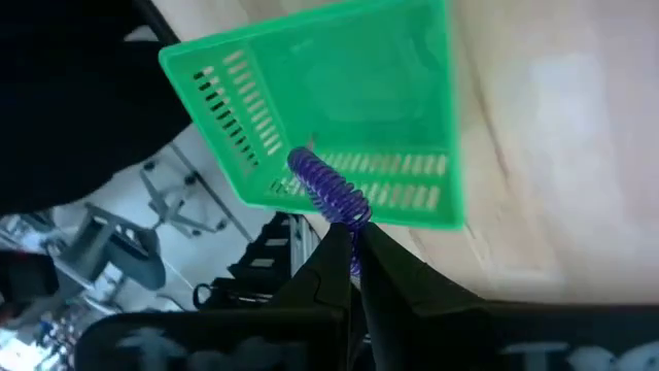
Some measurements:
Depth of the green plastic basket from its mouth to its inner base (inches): 2.1 in
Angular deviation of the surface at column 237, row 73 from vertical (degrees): 10 degrees
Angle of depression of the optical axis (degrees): 41 degrees
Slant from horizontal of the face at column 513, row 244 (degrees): 0 degrees
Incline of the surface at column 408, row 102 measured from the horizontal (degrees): 0 degrees
